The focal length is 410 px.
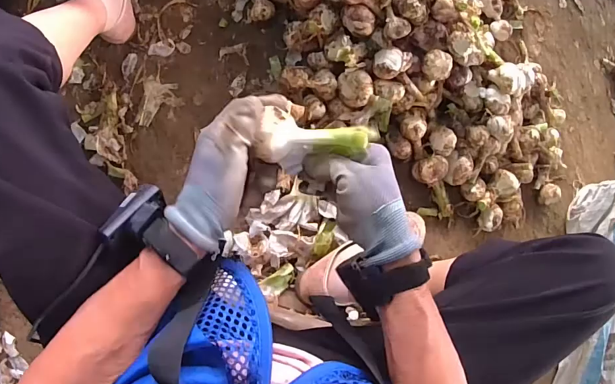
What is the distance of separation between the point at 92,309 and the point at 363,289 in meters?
0.24

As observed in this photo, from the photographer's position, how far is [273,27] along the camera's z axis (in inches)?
26.15

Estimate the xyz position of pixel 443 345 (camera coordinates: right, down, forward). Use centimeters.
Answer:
(12.3, 13.5, 33.1)

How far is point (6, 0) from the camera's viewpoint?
0.54m

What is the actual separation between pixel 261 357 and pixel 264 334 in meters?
0.02

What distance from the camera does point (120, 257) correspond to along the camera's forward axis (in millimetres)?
318

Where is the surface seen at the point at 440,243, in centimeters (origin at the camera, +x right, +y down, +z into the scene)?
(24.4, 9.3, 71.7)

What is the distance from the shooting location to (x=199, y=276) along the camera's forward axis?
0.36 metres

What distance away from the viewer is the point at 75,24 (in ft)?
1.38

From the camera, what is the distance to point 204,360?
11.76 inches

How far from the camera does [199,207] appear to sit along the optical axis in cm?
32.1

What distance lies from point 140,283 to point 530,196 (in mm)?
771

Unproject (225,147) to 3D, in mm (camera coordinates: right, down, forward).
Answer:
(-66, -37, 327)

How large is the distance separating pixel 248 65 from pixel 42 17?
0.36m

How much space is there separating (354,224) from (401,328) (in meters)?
0.10

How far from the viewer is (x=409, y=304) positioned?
0.34 metres

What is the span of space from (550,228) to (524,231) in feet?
0.25

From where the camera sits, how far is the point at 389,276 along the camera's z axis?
34.8 cm
